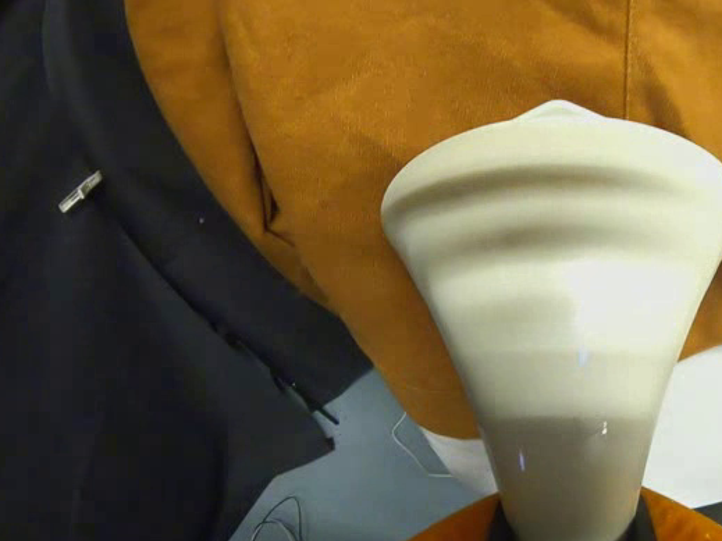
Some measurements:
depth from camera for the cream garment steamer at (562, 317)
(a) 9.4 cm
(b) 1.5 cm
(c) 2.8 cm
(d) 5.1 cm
(a)

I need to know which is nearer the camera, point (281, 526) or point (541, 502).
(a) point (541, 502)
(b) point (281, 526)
(a)

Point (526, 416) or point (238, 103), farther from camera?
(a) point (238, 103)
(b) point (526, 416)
(a)

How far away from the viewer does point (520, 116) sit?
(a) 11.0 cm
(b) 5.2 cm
(a)

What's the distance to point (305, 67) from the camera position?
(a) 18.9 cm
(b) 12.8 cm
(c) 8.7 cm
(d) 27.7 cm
(b)

